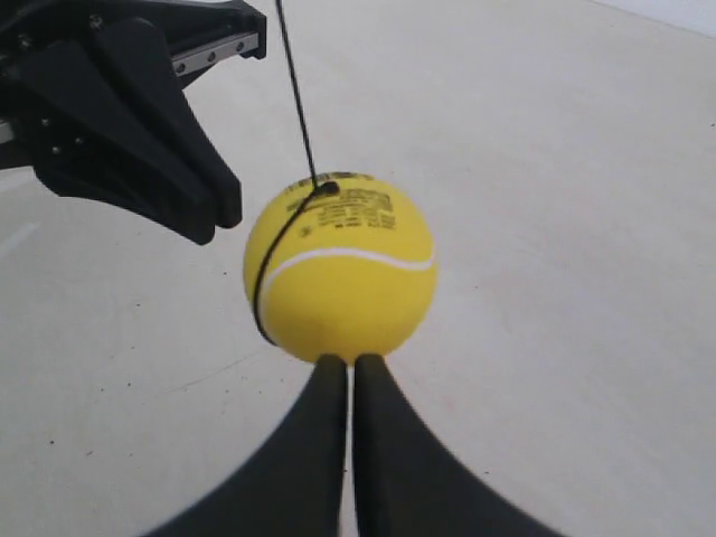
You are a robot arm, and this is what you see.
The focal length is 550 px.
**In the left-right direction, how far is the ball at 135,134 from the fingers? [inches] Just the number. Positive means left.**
2.5

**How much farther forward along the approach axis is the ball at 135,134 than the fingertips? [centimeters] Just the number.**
6.3

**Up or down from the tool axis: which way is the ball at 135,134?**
up

